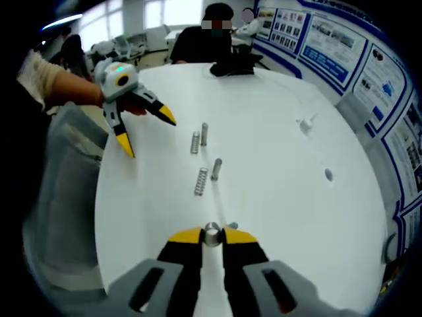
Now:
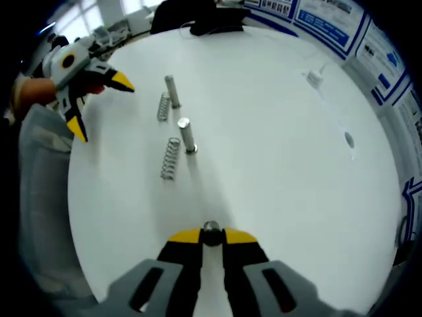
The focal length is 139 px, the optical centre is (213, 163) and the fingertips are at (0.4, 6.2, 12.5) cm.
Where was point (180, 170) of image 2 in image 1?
[206, 190]
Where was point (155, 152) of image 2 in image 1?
[189, 176]
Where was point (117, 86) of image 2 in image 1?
[162, 116]
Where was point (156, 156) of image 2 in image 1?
[190, 179]
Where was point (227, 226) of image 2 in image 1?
[228, 228]
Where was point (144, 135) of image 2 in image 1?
[179, 161]
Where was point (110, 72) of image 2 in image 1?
[157, 104]
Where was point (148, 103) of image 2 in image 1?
[181, 136]
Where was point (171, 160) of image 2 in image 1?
[203, 183]
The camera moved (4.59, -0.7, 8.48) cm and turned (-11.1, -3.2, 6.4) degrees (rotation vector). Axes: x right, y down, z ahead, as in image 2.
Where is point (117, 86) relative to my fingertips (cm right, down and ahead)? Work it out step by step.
In image 1: (162, 116)
Lens distortion: too large to triangulate
Estimated depth ≈ 15.3 cm
Right of the camera ≈ -14.9 cm
Down from the camera ≈ -12.1 cm
From the fingertips = (right, down, depth) − fingertips = (-14.9, -12.1, 15.3) − (0.4, 6.2, 12.5) = (-15.3, -18.3, 2.8) cm
Between the fingers? no
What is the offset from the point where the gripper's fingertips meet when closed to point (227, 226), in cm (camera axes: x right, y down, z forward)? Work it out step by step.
In image 1: (228, 228)
Lens distortion: too large to triangulate
Estimated depth ≈ 14.3 cm
Right of the camera ≈ 1.6 cm
Down from the camera ≈ 7.0 cm
From the fingertips = (right, down, depth) − fingertips = (1.6, 7.0, 14.3) − (0.4, 6.2, 12.5) = (1.2, 0.8, 1.8) cm
Between the fingers? no
